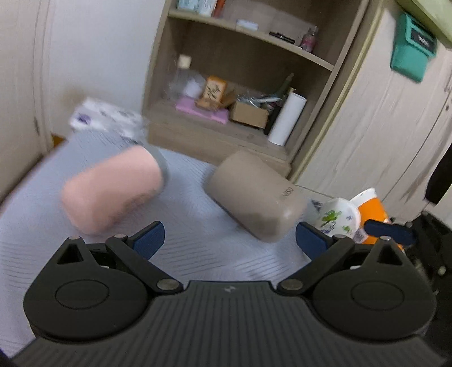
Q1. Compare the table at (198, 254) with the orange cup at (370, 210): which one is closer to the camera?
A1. the table

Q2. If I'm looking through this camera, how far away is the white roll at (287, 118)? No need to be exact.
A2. 63 centimetres

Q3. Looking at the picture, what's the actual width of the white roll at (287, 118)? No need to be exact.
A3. 6 centimetres

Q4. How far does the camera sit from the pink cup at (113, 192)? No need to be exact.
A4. 17 centimetres

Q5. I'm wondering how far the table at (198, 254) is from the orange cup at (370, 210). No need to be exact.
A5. 27 centimetres

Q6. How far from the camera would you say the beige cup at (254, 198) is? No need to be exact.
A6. 22 centimetres

